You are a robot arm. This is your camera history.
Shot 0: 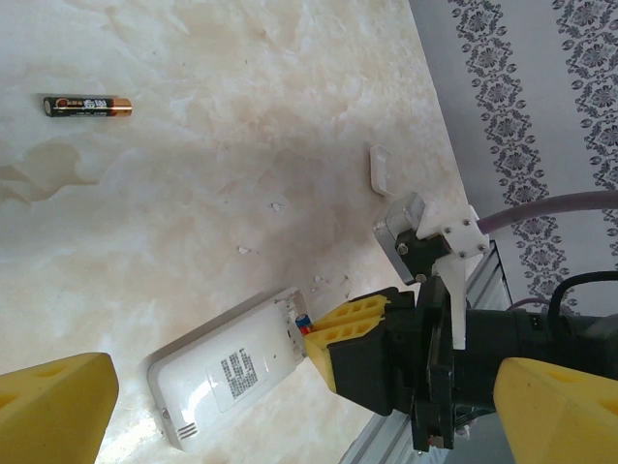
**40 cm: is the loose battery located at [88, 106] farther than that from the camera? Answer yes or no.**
no

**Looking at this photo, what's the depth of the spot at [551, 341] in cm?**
It's about 20 cm away.

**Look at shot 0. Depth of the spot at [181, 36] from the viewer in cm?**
It's 27 cm away.

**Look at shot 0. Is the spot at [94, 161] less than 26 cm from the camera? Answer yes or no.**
yes

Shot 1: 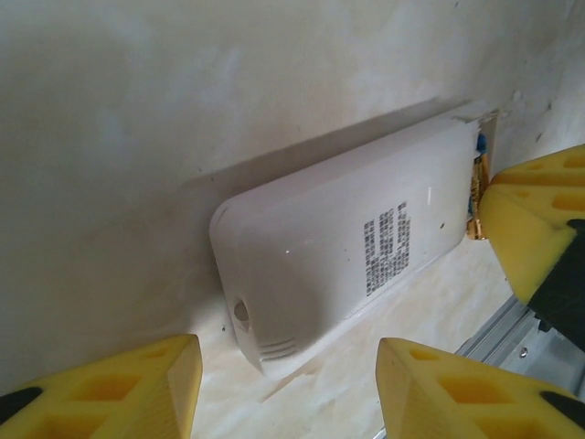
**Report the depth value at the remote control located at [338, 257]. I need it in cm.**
Approximately 10 cm.

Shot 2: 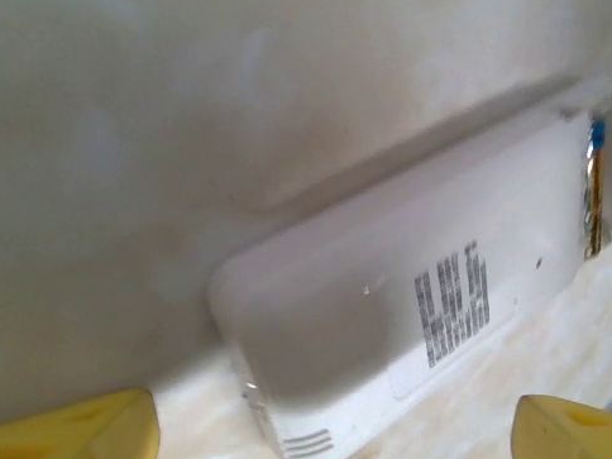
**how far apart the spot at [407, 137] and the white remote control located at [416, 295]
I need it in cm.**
approx 4 cm

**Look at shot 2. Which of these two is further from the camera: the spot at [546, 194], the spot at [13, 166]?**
That's the spot at [546, 194].

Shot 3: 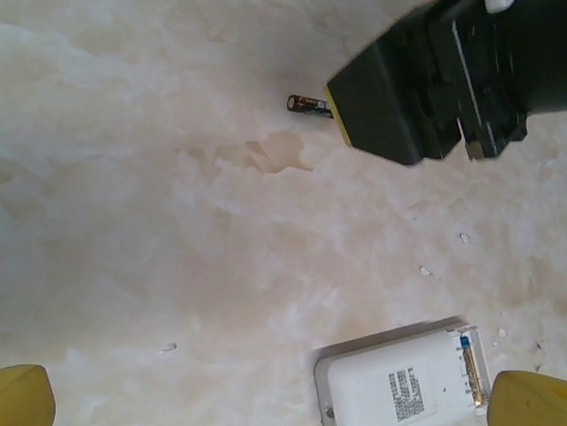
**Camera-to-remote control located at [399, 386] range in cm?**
Roughly 26 cm from the viewpoint.

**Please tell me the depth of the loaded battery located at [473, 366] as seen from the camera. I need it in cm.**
Close to 30 cm.

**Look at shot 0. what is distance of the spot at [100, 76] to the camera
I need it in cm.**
I'd estimate 22 cm.

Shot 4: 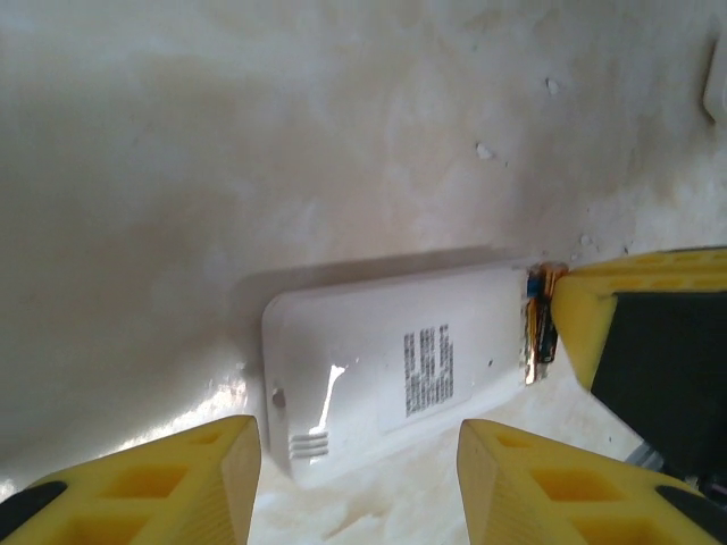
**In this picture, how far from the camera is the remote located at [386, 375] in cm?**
I'd say 13 cm.

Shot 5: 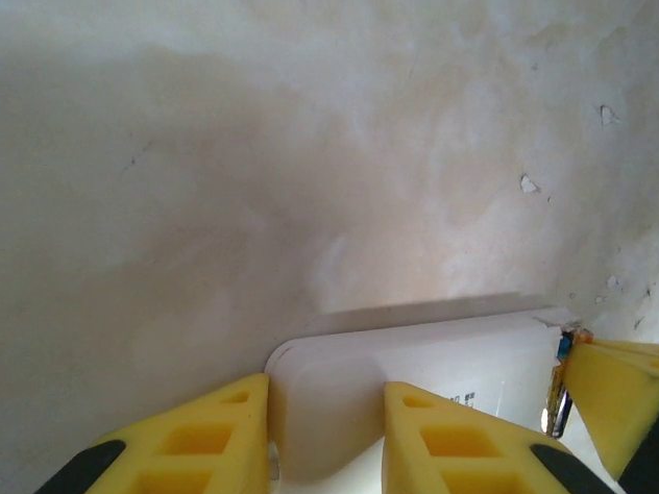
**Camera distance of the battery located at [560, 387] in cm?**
Around 14 cm.

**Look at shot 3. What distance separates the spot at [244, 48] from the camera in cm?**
29 cm from the camera.

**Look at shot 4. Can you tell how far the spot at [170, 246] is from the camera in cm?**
Its depth is about 11 cm.

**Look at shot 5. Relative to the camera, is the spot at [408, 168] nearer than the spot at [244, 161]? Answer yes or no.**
no

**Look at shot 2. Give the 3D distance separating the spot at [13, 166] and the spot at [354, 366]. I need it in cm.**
It's about 7 cm.

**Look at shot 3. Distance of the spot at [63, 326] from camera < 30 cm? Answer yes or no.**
yes

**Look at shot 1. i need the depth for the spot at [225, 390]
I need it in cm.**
Roughly 11 cm from the viewpoint.

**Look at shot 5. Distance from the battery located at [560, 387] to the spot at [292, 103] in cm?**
13 cm or so.

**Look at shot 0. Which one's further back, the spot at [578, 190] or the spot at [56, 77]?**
The spot at [578, 190] is deeper.

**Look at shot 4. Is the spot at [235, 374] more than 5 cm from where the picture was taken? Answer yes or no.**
yes

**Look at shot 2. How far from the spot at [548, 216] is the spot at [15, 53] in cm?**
Just about 11 cm.

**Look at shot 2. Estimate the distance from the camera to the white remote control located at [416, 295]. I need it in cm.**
Roughly 10 cm.

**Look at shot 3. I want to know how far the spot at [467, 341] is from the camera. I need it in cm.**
Looks like 30 cm.

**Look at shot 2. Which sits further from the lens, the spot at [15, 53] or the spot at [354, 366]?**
The spot at [354, 366] is further away.

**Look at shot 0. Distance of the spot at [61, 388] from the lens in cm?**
Its depth is about 7 cm.

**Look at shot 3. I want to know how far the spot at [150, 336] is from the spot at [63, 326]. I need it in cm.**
About 4 cm apart.

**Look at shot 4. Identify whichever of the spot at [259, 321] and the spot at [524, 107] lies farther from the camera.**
The spot at [524, 107] lies farther out.

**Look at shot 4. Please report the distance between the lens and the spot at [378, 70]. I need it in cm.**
It's 14 cm away.

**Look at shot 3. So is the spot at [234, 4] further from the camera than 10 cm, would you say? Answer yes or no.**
yes

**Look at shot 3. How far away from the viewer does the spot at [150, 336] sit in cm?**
That's 22 cm.

